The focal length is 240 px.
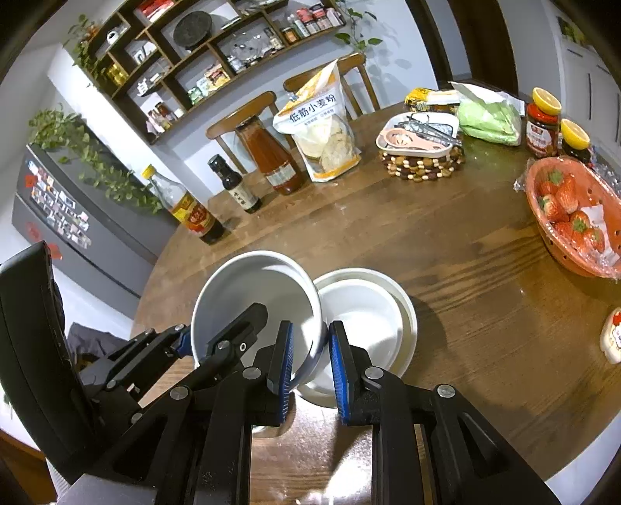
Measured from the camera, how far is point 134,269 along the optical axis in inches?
47.67

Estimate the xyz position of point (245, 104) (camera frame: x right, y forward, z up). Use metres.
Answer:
(-0.339, 1.037, 0.864)

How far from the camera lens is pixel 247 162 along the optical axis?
1.353 m

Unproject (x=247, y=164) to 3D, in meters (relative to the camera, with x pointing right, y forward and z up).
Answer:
(-0.381, 1.358, 0.626)

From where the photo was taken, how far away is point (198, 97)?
1004mm

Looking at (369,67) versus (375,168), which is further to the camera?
(369,67)

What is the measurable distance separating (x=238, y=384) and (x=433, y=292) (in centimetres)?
24.4

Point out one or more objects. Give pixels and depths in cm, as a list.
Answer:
- white dish [373, 323]: 24.0 cm

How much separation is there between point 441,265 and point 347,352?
22.5cm

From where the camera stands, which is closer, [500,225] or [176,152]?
[500,225]

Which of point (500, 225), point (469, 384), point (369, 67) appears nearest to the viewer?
point (469, 384)

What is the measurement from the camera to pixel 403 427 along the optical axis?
53 mm

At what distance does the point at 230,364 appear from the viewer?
10.3cm

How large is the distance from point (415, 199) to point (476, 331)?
0.218 metres

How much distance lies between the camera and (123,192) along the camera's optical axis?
1.055 m

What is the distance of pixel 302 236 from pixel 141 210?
1342mm

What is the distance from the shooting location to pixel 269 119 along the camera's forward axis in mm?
1184

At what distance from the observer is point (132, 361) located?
104 mm
